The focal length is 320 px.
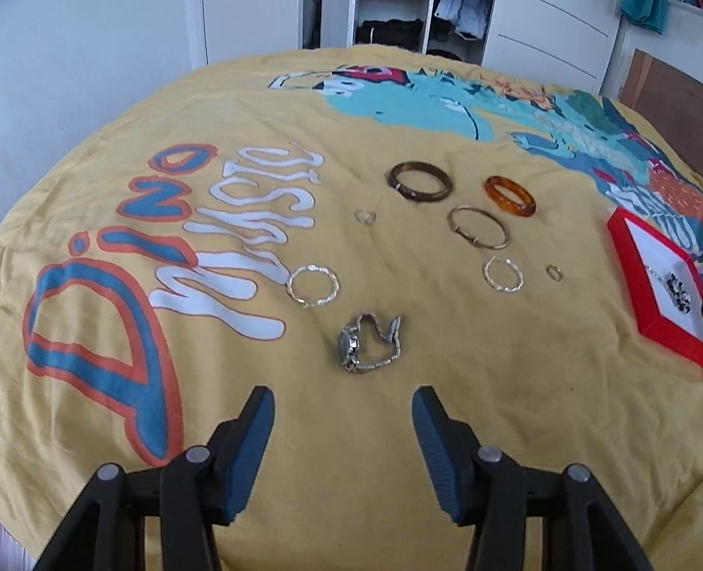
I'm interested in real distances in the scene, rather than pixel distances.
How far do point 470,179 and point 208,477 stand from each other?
1.339 ft

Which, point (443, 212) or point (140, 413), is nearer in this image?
point (140, 413)

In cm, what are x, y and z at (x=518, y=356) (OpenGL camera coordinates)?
(12.6, -5.1, -21.4)

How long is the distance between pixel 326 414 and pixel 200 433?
76 millimetres

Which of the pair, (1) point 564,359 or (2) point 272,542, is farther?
(1) point 564,359

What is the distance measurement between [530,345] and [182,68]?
2.485m

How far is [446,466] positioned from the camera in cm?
7.3

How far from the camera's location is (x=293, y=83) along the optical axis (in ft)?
1.985

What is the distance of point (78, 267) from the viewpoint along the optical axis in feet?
0.752

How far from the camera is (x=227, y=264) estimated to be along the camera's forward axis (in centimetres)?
23.7

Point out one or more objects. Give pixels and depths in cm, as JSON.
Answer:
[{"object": "silver watch", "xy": [367, 344], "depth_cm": 21.1}, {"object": "bedspread", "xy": [504, 392], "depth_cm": 19.3}]

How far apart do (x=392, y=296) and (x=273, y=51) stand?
6.446 ft

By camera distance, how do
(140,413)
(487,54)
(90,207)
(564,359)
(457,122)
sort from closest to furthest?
(140,413) → (564,359) → (90,207) → (457,122) → (487,54)

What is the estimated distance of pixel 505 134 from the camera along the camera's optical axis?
50.3cm

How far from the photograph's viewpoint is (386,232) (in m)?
0.289

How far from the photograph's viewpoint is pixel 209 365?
0.182 m

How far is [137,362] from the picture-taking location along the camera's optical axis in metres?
0.176

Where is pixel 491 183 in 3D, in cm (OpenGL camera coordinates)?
(17.6, 13.1, -36.2)
